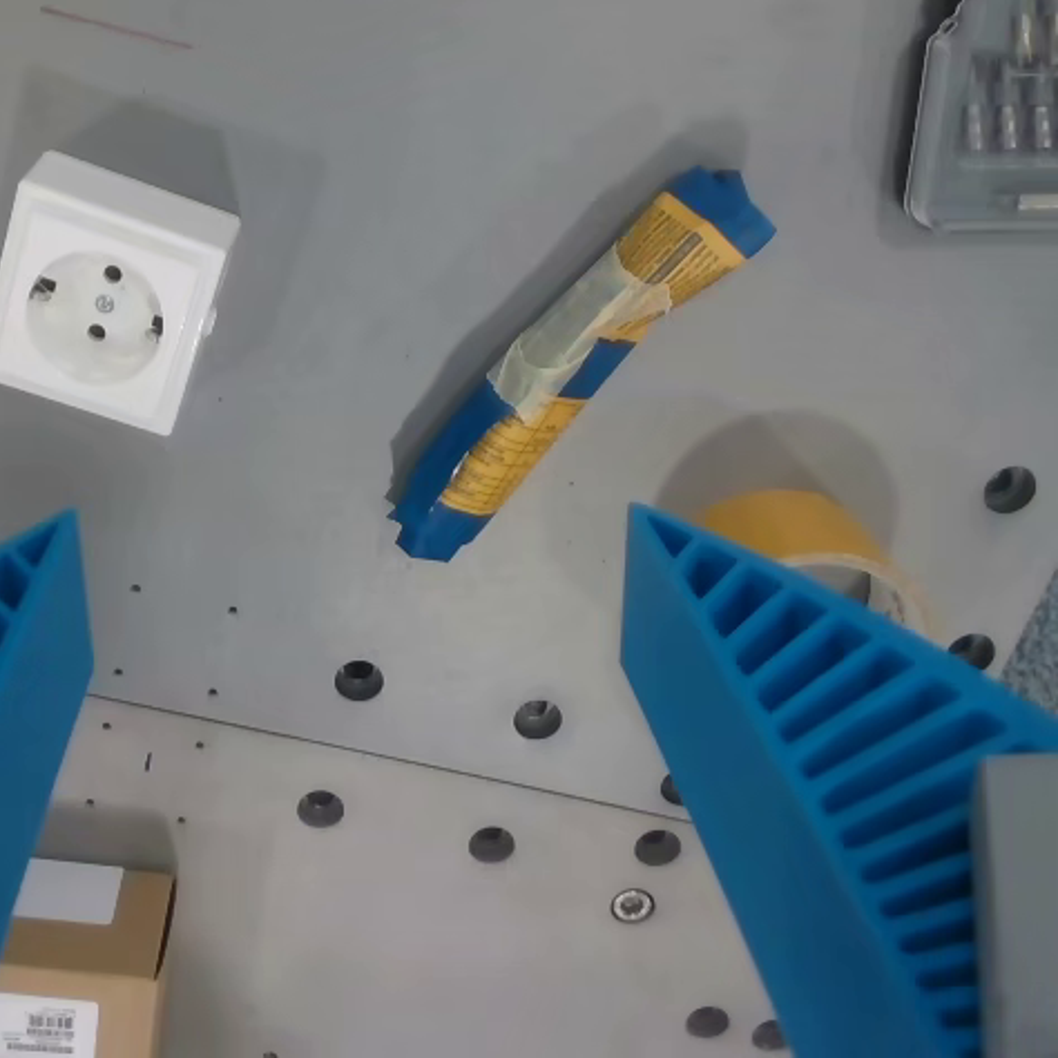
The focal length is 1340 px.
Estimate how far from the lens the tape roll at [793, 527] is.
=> 450 mm
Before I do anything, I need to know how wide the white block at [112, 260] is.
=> 63 mm
